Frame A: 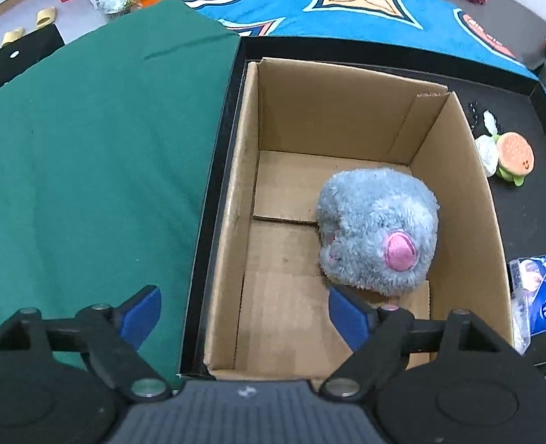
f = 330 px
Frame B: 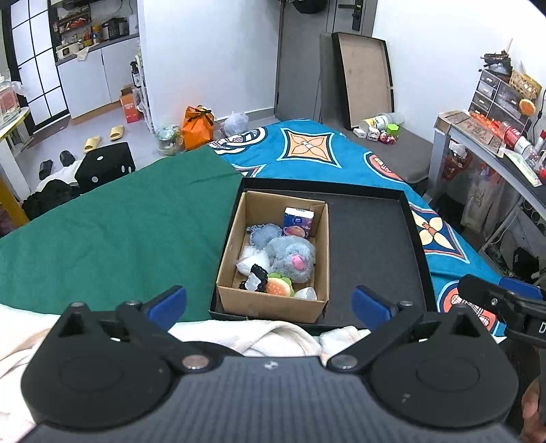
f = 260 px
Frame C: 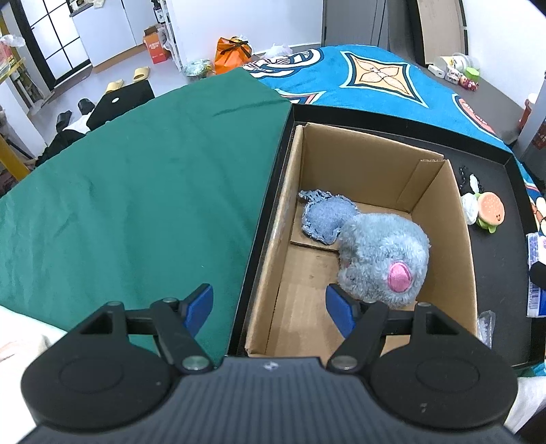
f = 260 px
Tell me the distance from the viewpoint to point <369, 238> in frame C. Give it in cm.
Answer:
approximately 17.9cm
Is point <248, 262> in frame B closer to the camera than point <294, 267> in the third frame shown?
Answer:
no
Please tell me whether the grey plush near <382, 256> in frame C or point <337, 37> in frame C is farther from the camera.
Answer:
point <337, 37> in frame C
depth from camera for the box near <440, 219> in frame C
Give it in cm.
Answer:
approximately 19.1cm
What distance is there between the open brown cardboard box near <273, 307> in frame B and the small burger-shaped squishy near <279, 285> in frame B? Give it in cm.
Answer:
approximately 4.4cm
